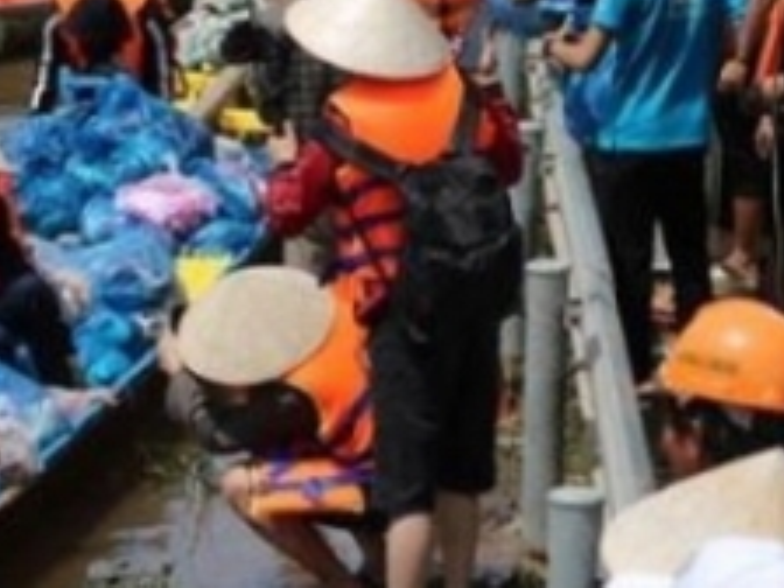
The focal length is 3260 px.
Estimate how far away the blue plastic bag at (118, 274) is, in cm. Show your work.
Edges: (75, 263), (174, 263)
Actual span ≈ 33.6 cm
Apparent span = 174 − 75 = 99 px
Depth = focal length × actual span ÷ apparent span = 3260 × 33.6 ÷ 99 = 1106.4 cm
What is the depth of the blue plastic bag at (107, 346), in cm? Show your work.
Edges: (71, 340), (154, 340)
Actual span ≈ 27.3 cm
Apparent span = 154 − 71 = 83 px
Depth = focal length × actual span ÷ apparent span = 3260 × 27.3 ÷ 83 = 1072.3 cm
